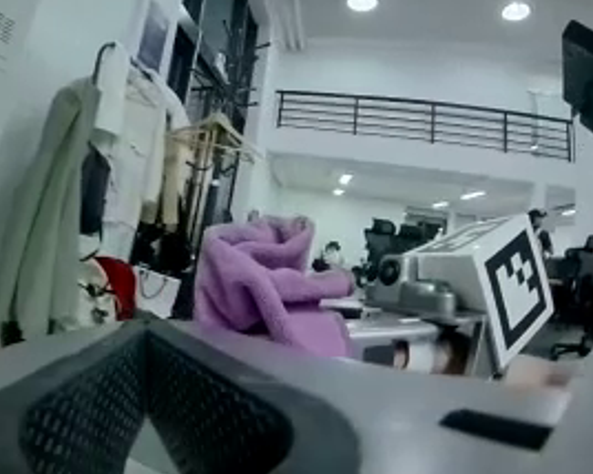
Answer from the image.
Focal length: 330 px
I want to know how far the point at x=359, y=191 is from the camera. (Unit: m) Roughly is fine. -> 7.9
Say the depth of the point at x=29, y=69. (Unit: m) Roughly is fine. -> 1.0
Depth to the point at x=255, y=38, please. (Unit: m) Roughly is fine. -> 5.5
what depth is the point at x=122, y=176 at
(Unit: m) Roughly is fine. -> 1.4
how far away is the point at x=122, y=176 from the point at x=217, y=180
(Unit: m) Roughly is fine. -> 0.4
